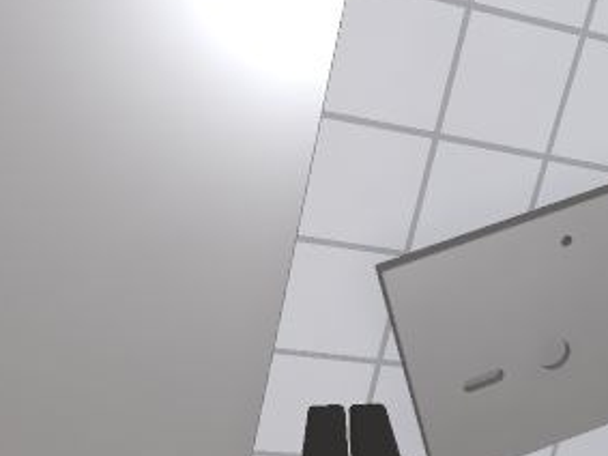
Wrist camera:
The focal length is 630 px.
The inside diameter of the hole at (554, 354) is 1.6 centimeters.
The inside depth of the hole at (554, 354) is 0.4 centimeters.
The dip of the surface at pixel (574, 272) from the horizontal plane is 0°.
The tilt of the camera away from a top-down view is 19°.
